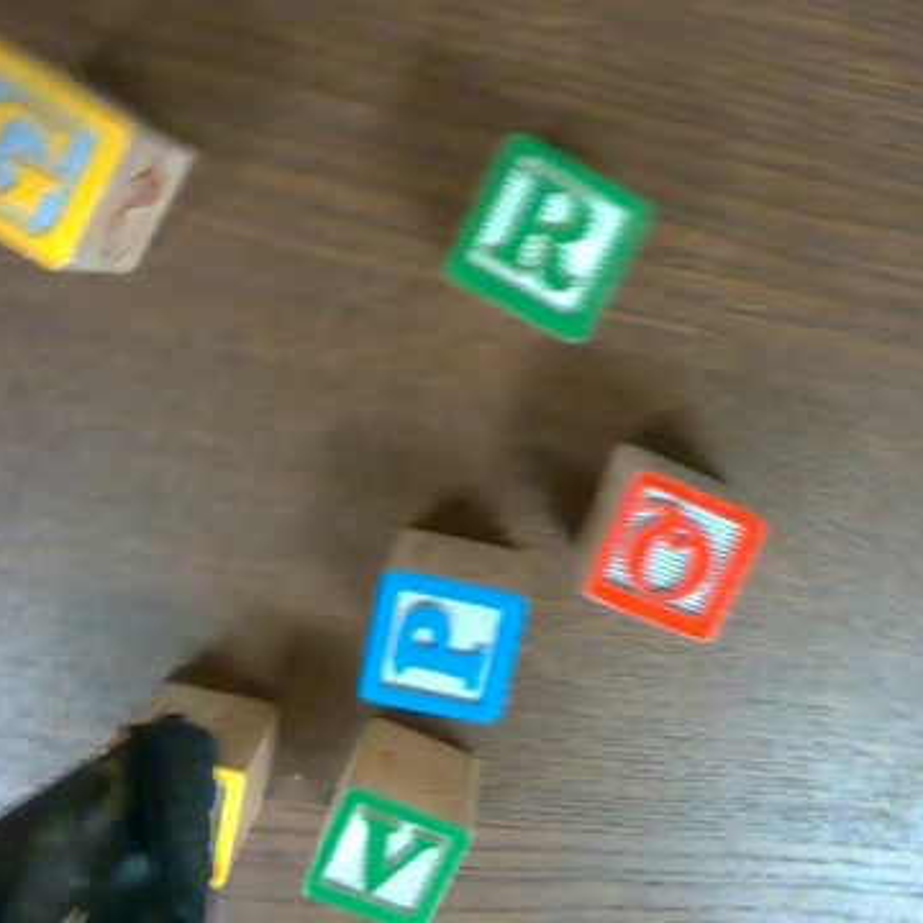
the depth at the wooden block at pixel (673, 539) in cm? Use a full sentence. In this image, the depth of the wooden block at pixel (673, 539) is roughly 17.4 centimetres.
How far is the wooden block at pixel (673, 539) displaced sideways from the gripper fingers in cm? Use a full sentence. Laterally, the wooden block at pixel (673, 539) lies away from the gripper tips by 2.4 centimetres to the right.
